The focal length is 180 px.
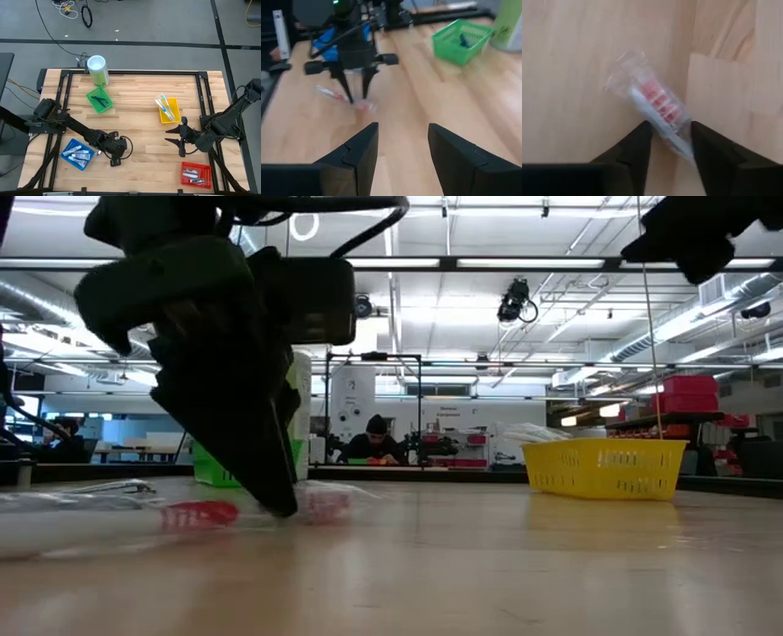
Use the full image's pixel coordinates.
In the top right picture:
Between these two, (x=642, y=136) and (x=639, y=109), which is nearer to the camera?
(x=642, y=136)

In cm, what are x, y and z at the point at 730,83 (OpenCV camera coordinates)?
(5.2, -1.0, 11.6)

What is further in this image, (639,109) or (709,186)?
(639,109)

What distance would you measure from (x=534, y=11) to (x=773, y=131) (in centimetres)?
17.0

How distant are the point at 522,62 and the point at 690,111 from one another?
103 millimetres

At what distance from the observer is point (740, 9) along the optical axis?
0.404ft

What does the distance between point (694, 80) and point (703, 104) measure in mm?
16

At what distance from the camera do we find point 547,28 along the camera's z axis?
0.343 ft

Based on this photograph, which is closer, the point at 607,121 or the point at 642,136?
the point at 642,136

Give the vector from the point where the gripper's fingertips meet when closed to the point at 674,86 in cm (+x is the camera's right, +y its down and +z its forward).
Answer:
(0.2, -2.7, 0.2)

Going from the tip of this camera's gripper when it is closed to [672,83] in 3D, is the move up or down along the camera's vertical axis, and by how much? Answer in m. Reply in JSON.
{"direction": "up", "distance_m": 0.029}

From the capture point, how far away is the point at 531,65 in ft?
0.332

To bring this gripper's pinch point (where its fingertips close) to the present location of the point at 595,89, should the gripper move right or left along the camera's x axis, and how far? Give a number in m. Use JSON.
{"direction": "left", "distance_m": 0.045}

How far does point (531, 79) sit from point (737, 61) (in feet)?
0.423

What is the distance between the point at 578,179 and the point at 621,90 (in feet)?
0.244

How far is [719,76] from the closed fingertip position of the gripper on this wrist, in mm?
48

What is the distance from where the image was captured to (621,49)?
0.109 m

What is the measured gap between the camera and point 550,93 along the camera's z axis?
101 millimetres

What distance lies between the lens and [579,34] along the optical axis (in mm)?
107

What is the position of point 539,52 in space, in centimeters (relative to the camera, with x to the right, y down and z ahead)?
(-6.6, -2.7, 10.2)

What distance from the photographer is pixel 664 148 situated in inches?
4.18

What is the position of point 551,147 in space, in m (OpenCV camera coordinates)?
(-0.057, 0.028, 0.100)

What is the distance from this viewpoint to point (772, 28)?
0.411 feet

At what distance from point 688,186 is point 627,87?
0.071 metres

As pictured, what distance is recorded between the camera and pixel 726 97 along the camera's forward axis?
0.115 m
